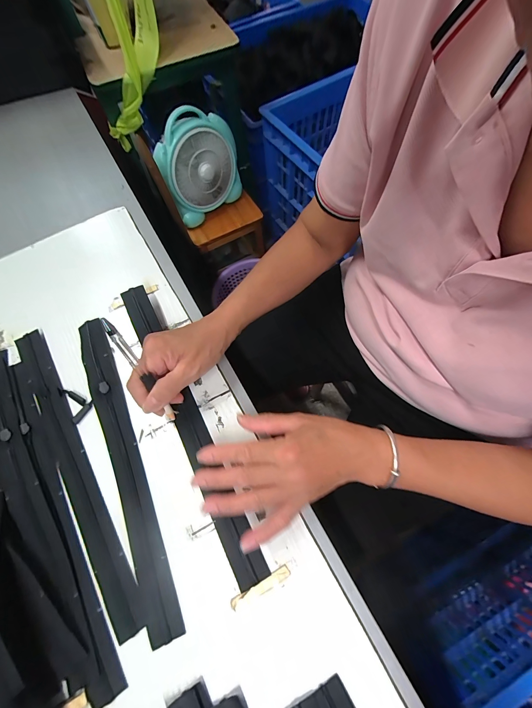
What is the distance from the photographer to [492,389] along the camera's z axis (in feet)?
0.83

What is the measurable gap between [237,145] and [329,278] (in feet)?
1.99

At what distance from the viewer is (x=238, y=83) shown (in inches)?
41.69

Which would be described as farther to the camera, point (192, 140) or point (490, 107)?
point (192, 140)

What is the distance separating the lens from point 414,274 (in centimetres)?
28.1

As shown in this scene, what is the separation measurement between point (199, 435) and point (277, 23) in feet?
5.24

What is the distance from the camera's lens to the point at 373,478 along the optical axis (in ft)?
0.93

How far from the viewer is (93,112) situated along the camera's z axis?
0.64 metres

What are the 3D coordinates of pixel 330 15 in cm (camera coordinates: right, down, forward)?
(26.1, -137.6, 119.3)

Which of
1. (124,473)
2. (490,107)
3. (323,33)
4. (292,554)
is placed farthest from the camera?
(323,33)

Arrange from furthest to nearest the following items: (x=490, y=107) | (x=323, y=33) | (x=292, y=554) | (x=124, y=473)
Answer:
1. (x=323, y=33)
2. (x=124, y=473)
3. (x=292, y=554)
4. (x=490, y=107)

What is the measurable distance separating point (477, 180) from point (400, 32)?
0.11 meters

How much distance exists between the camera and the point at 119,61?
67.8 cm

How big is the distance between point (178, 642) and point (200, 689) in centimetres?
3.7

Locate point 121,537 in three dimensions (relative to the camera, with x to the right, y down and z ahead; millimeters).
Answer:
(-143, 181, 291)

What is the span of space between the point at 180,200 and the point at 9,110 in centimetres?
36.0

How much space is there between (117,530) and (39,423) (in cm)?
15.3

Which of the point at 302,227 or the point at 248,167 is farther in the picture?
the point at 248,167

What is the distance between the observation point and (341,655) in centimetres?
25.0

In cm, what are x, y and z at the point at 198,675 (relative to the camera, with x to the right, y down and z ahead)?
(-5.7, 27.2, 24.9)

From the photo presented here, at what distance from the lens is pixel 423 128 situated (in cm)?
20.9

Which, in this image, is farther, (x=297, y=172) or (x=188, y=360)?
(x=297, y=172)

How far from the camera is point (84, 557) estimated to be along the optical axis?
0.29 meters
